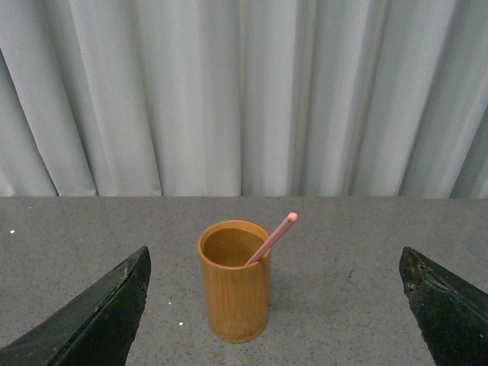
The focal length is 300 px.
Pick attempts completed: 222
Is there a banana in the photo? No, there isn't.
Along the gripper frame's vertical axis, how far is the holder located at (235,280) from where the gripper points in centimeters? down by 17.4
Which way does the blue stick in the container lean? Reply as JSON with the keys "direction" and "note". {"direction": "right", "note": "The stick is pink, not blue."}
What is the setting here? A flat grey surface stands in front of a pale, curtain-like backdrop with vertical folds.
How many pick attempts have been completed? 222 pick attempts have been completed.
